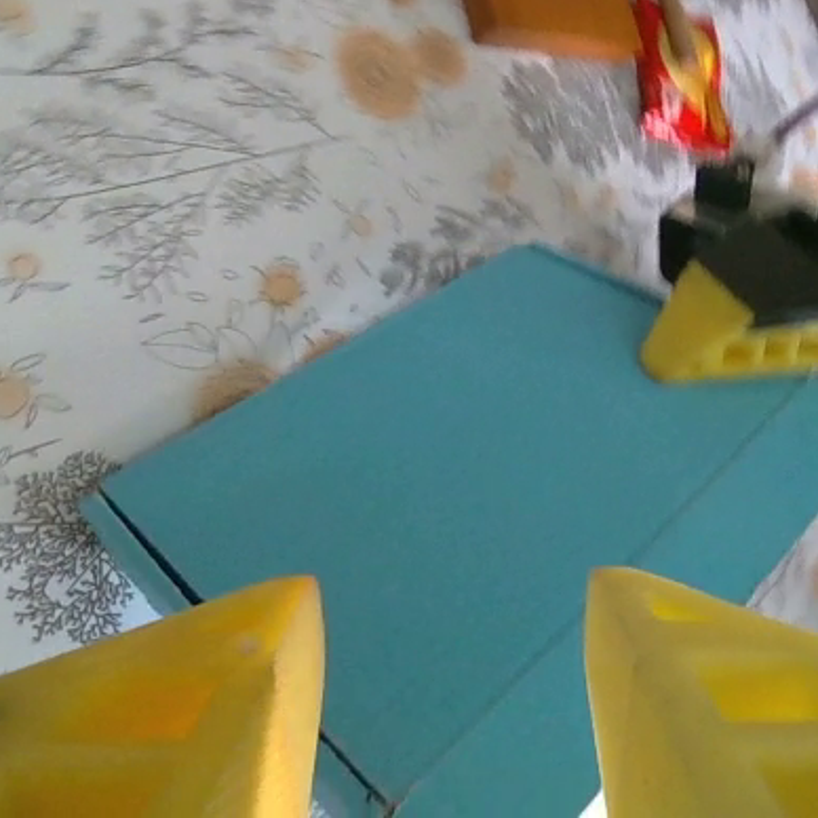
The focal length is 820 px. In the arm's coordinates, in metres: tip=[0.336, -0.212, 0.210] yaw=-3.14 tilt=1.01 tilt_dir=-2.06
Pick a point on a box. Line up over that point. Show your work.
Box: pixel (483, 450)
Spot straight below the gripper: (60, 640)
Offset right in the picture ~ 0.099 m
Offset up in the picture ~ 0.054 m
Picture right, in the arm's axes = (cos(yaw), sin(yaw)) = (cos(-3.14), sin(-3.14)) = (-1.000, -0.002)
Picture up, in the arm's axes = (-sin(yaw), cos(yaw)) = (0.002, -1.000)
Move = offset right * picture right + offset up * picture up = 0.099 * (-1.000, -0.002) + 0.054 * (0.002, -1.000) = (-0.099, -0.054) m
Target = tip + move = (0.336, -0.212) + (-0.099, -0.054) = (0.237, -0.266) m
Length of the move = sqrt((-0.099)**2 + (-0.054)**2) = 0.113 m
Lined up before the move (within 0.02 m)? 0.113 >= 0.02, so no
